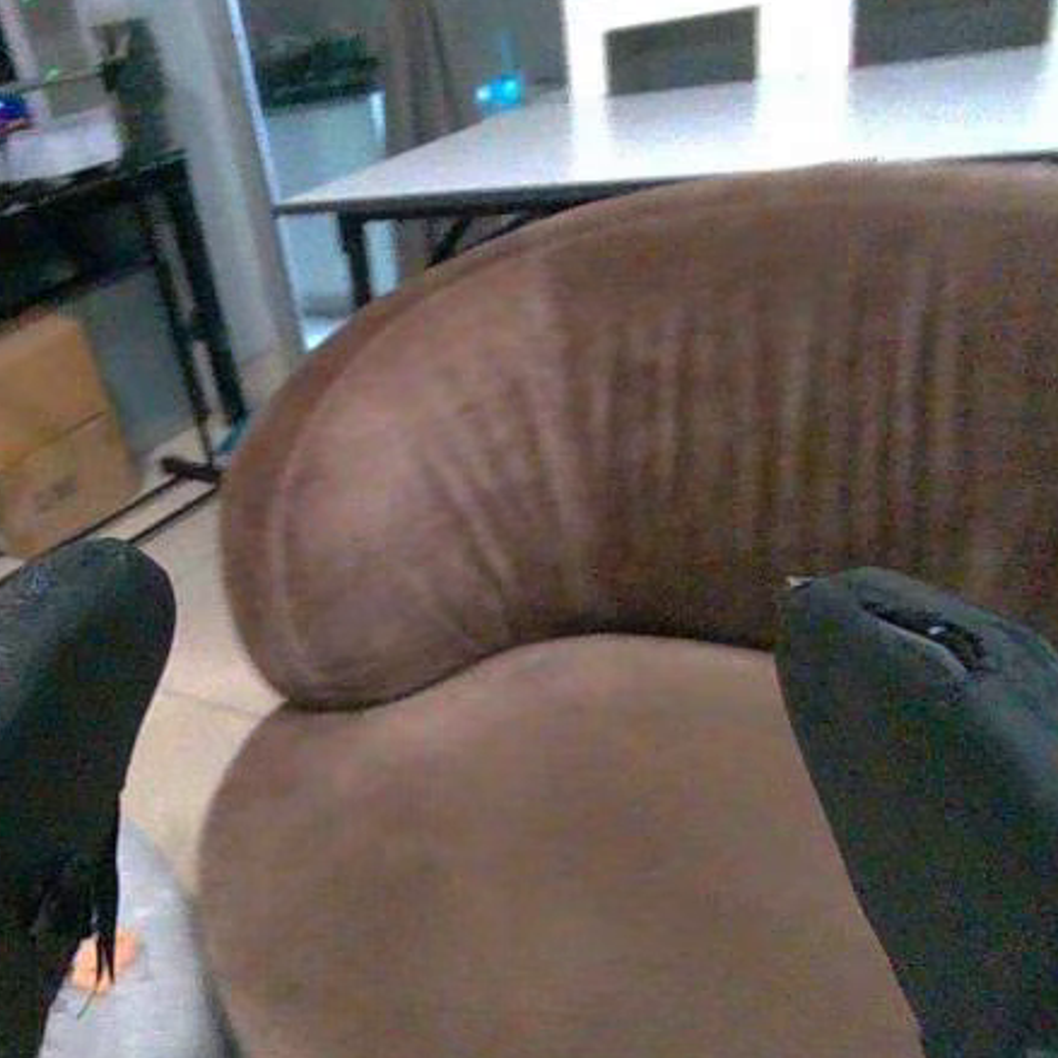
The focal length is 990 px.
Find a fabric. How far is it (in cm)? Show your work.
Position in the image: (666, 401)
Edges: (644, 193), (675, 635)
Size in pixels = sqrt((675 - 644)^2 + (635 - 193)^2) = 443 px
True size ≈ 38.1 cm
Distance = focal length * true size / size in pixels = 990 * 38.1 / 443 = 85.1 cm
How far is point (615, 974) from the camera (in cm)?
55.2
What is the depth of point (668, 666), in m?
0.814
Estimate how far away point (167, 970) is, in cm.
65.5
